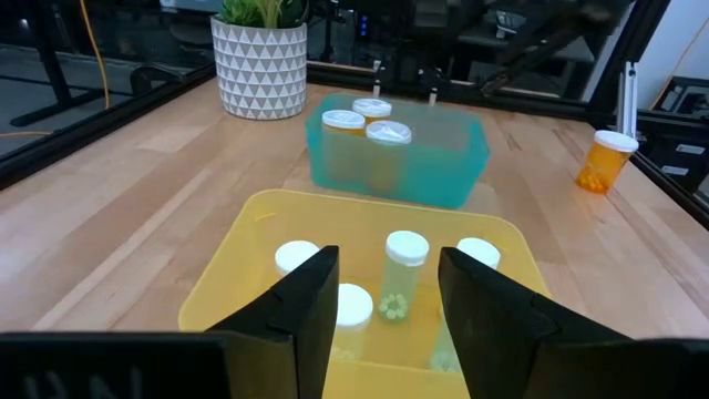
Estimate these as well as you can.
Query: How wide does the hand have to open to take the small bottle at x=407, y=245?
Result: 0.8 in
Query: In this image, which is closer: the small bottle at x=407, y=245 or the yellow bin?
a) the small bottle
b) the yellow bin
Result: a
